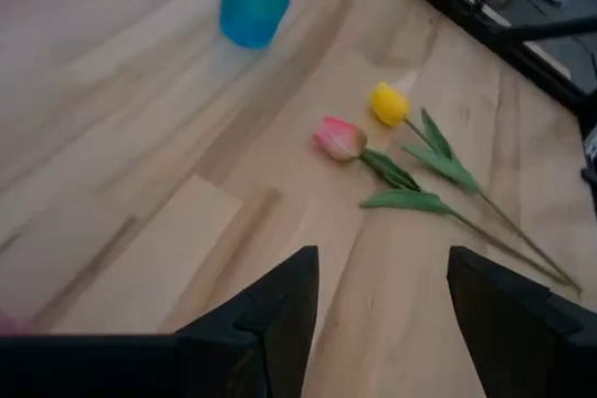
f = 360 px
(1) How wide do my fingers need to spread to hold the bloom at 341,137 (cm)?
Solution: 4.5 cm.
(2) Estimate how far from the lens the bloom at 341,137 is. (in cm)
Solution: 32.6 cm.
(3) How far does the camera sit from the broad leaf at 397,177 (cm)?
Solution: 35.3 cm.
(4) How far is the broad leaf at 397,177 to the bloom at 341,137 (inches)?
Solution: 2.8 in.
